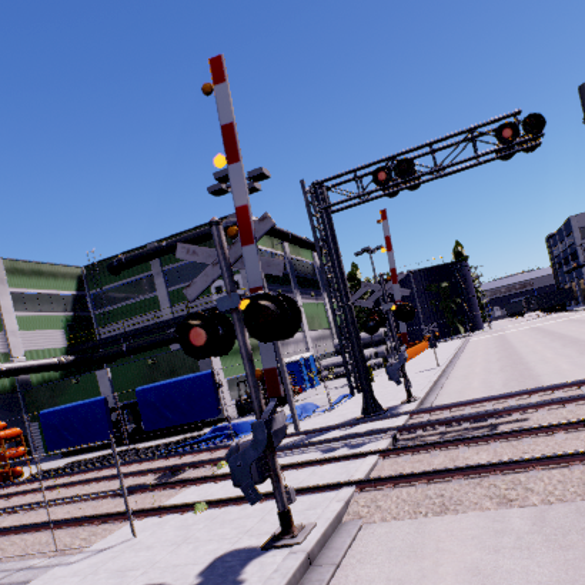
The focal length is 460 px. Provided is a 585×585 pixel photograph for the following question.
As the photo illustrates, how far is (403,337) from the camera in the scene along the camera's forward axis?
1733 centimetres

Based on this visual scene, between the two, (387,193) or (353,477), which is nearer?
(353,477)

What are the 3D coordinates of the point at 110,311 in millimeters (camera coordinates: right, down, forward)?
(-15707, 2007, 42968)

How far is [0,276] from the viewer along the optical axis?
37050mm

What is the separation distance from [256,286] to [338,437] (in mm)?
7670

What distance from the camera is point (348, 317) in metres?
16.6

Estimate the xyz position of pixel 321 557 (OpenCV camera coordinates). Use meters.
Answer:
(0.43, 3.90, 6.33)

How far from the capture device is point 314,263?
2056 inches

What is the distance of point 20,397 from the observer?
35.3 meters

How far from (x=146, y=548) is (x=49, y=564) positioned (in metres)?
2.66

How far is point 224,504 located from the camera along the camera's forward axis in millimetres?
9648

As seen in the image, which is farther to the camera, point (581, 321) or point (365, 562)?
point (581, 321)

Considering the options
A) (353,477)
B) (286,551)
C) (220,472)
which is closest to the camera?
(286,551)

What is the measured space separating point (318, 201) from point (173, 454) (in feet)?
36.7

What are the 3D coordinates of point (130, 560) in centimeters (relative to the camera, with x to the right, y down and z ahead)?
(-277, 467, 790)

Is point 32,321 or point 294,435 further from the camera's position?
point 32,321

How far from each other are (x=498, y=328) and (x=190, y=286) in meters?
67.1

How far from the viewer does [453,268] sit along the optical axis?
73.1 m

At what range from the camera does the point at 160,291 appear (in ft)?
133

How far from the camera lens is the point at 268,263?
7.37 m

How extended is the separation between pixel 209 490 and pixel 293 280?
33.8m

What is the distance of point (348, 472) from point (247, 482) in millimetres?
3564

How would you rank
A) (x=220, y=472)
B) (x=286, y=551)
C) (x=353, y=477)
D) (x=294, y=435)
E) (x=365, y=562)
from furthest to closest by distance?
(x=294, y=435)
(x=220, y=472)
(x=353, y=477)
(x=286, y=551)
(x=365, y=562)
